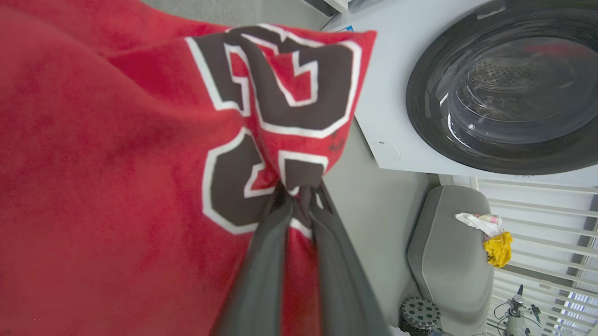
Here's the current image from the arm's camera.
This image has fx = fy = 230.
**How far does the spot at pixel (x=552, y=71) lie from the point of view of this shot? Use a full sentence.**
In camera coordinates, the spot at pixel (x=552, y=71) has a depth of 16 inches.

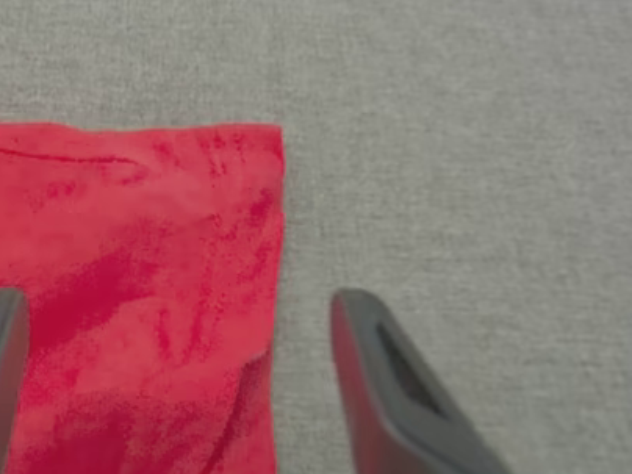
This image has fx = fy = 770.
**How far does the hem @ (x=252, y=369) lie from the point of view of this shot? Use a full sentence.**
In camera coordinates, the hem @ (x=252, y=369) has a depth of 7 inches.

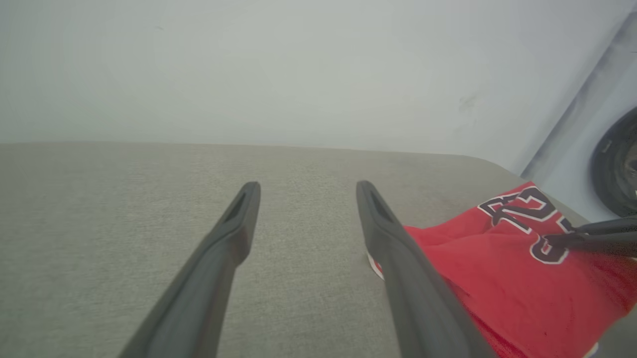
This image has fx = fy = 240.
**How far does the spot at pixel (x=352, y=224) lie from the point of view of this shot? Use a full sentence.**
In camera coordinates, the spot at pixel (x=352, y=224) has a depth of 12 inches.

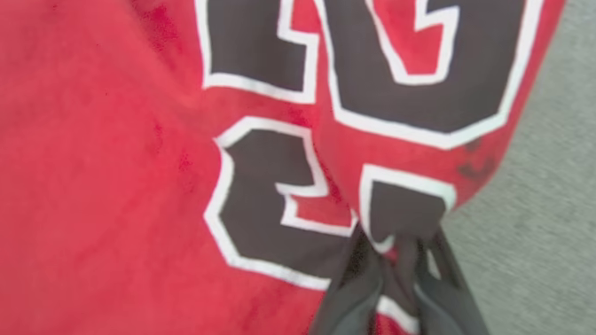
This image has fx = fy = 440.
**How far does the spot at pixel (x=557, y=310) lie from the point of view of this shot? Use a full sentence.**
In camera coordinates, the spot at pixel (x=557, y=310) has a depth of 6 inches.

